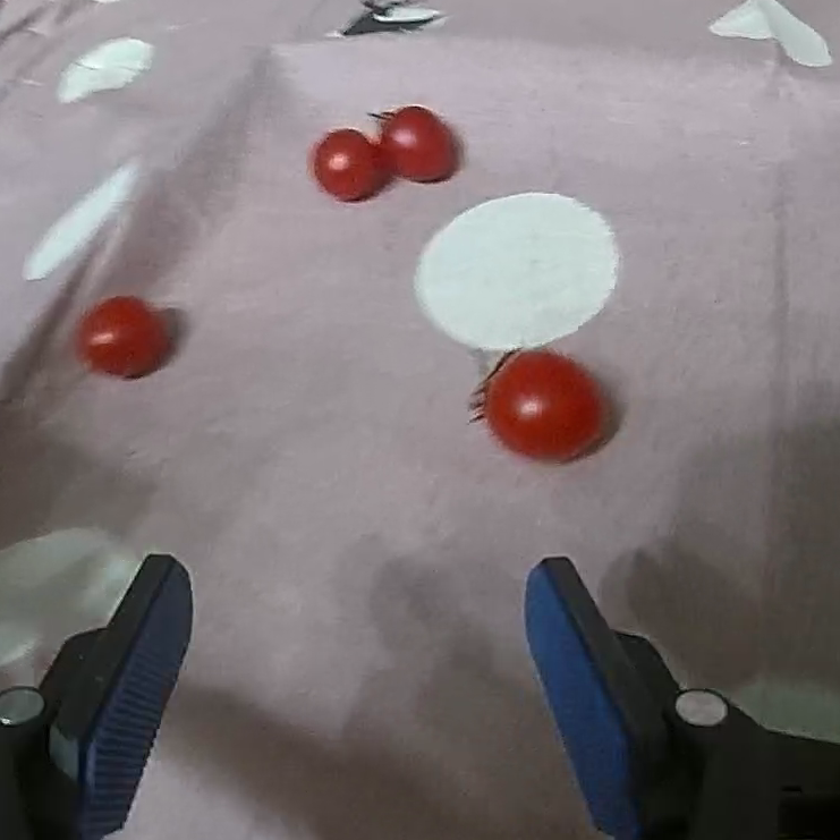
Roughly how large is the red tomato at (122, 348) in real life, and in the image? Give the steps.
Actual size ≈ 2.9 cm
Edges: (122, 296), (122, 378)
Apparent size = 378 − 296 = 82 px
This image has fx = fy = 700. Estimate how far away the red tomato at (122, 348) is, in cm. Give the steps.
Depth = focal length × actual size ÷ apparent size = 700 × 2.9 ÷ 82 = 24.8 cm
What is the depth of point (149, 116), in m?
0.331
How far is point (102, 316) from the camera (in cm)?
23.4
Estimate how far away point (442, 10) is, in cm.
33.0
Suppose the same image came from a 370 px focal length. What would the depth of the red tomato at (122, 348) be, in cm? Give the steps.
Depth = focal length × actual size ÷ apparent size = 370 × 2.9 ÷ 82 = 13.1 cm
